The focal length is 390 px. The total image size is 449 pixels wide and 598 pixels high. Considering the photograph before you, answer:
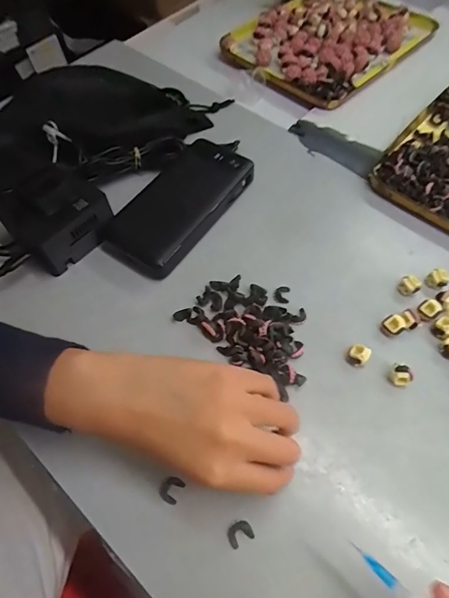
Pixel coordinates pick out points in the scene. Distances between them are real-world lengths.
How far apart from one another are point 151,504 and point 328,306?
0.675 feet

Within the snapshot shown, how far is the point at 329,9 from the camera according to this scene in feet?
1.697

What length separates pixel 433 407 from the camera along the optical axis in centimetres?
29.1

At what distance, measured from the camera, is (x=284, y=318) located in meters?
0.320

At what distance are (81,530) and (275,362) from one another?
0.337 m

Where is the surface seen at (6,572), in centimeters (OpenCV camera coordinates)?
(-21.4, 26.9, 38.0)

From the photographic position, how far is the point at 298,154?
1.380 ft

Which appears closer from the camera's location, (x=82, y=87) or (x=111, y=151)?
(x=111, y=151)

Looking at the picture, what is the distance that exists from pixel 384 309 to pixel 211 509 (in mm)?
211

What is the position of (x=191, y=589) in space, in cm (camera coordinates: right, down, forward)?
(-2.0, 17.8, 23.7)

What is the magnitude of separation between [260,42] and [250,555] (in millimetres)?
565

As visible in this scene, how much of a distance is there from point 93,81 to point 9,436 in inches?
16.19

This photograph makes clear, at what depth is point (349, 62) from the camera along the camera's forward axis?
47.9 centimetres

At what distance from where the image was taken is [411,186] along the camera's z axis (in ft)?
1.229

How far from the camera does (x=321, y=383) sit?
0.985ft

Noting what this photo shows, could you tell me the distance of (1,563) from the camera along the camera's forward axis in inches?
15.09

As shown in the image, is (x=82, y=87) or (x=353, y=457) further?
(x=82, y=87)

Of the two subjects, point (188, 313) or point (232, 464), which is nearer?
point (232, 464)

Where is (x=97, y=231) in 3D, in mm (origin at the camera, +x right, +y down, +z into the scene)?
(-115, -61, 351)

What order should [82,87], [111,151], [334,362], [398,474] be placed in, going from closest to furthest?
[398,474] → [334,362] → [111,151] → [82,87]

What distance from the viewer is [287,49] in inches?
19.82

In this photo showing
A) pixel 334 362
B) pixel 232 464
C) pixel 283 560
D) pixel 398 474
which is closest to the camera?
pixel 232 464

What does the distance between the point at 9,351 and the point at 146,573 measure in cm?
16.7
